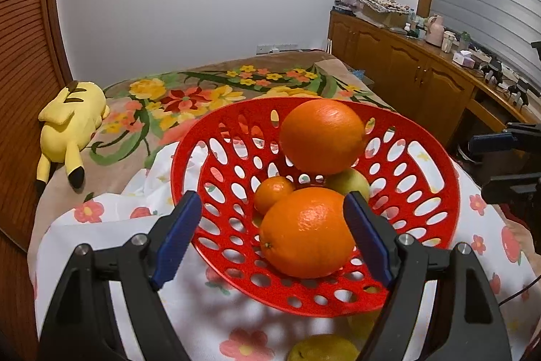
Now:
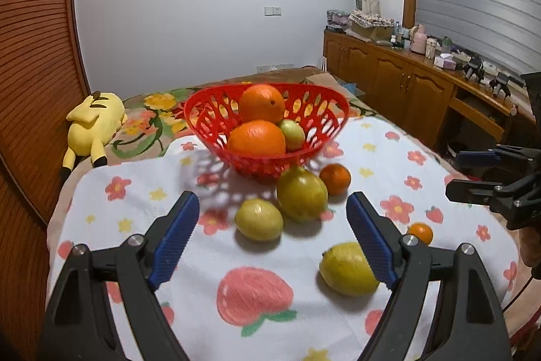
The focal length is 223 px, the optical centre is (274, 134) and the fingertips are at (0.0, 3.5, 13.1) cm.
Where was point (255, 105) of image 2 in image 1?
[309, 141]
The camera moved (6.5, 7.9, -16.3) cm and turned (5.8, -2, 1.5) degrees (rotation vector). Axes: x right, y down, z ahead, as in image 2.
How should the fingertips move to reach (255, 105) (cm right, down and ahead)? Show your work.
Match in image 1: (309, 141)
Lens distortion: small
Corrected for the turn = (309, 141) rotated by (-5.8, 2, -1.5) degrees = (318, 163)
Shift in x = 318 − 255 = 63 px
Pixels from centre = 318 − 274 = 44 px
Depth = (focal length × move right − pixels from centre × move ahead) / shift = (223 × 6.5 − 44 × (-16.3)) / 63 = (1449.5 − (-717.2)) / 63 = 2166.7 / 63 = 34.4 cm
Right of the camera = (x − centre x) × depth / focal length = (255 − 274) × 34.4 / 223 = -2.9 cm
Down from the camera = (y − centre y) × depth / focal length = (105 − 134) × 34.4 / 223 = -4.5 cm
From the fingertips = (right, down, depth) − fingertips = (-2.9, -4.5, 34.4) − (0.0, 3.5, 13.1) = (-2.9, -8.0, 21.3) cm
Between the fingers? no
